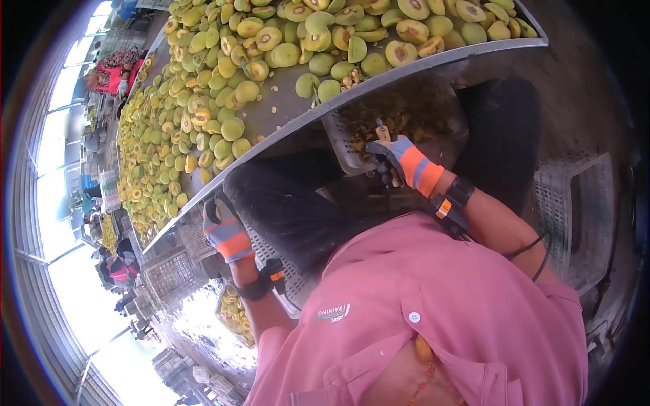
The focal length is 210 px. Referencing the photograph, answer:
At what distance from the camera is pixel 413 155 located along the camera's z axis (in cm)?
30.8

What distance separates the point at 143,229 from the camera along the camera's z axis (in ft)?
3.457

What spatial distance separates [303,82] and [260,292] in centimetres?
43.0

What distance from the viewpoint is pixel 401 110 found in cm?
54.3

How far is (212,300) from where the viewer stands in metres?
1.819

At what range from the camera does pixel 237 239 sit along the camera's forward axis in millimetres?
330

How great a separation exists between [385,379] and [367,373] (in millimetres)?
20

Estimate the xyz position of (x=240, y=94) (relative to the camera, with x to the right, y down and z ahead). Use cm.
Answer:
(-21.6, -29.2, 41.0)

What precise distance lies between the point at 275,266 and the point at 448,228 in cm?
31.0

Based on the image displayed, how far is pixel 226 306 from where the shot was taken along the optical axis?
103.5 cm

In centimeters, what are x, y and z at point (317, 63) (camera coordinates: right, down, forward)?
(-2.4, -30.7, 34.0)

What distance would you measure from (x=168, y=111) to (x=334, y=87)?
72.5cm

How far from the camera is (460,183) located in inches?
10.63

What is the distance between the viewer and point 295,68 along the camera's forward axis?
38.8cm

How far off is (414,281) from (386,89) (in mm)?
554

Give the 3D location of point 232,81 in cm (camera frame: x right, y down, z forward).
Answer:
(-25.6, -35.1, 41.9)

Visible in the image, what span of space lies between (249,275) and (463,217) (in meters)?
0.363

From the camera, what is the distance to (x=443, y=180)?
28.9 centimetres
